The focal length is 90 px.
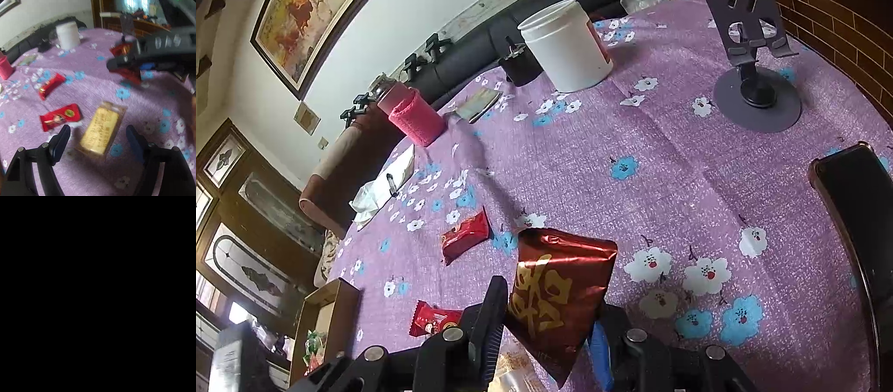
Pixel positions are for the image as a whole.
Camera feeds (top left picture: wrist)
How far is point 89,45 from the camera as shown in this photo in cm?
31.9

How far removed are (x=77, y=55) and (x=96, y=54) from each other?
63 mm

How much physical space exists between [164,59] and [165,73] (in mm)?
197

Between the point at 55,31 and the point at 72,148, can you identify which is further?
the point at 55,31

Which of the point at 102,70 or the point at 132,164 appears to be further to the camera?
the point at 102,70

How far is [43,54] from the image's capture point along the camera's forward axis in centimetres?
33.4

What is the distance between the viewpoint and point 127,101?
15.0 cm

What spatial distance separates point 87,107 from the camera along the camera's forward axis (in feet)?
0.50

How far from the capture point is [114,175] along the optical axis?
0.09 m

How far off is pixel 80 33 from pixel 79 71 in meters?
0.39

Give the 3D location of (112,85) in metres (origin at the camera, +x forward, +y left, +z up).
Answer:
(0.157, -0.025, 0.022)

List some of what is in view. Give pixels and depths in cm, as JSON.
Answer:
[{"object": "purple flowered tablecloth", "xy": [137, 98], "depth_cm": 13.9}, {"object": "yellow biscuit pack", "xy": [103, 120], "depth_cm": 12.6}]

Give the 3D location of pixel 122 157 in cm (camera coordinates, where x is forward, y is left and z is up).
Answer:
(10.0, -3.2, -7.8)

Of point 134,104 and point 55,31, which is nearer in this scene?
point 134,104

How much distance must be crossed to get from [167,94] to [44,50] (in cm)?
49.6

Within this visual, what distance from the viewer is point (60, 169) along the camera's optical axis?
92 mm

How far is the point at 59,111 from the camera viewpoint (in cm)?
13.6

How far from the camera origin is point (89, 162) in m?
0.10
